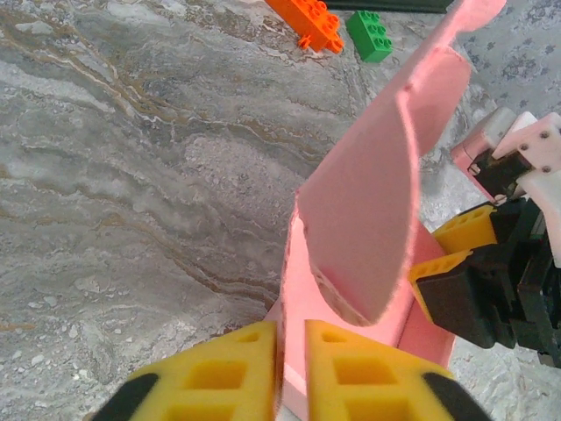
How far apart, point to point, are the point at <103, 264> and the point at <246, 103>? (in meters) Leave out the unit.
0.149
Depth of the point at <212, 353> from the viewer? (in meters) Leave out the unit.
0.071
Is distance camera to the point at <361, 195> smaller than 0.1 metres?
yes
Compute the depth of the point at <301, 65> in camera coordinates. (in meters) Leave out the unit.
0.304
Find the depth of the point at <103, 264>. (in meters) Leave out the unit.
0.168
Could you estimate how far the point at <161, 139> is from the camera? (in meters) Leave out the unit.
0.207
Please determine how far apart the point at <301, 65> and the point at <212, 353> are. (in meters) Leave out the unit.
0.283
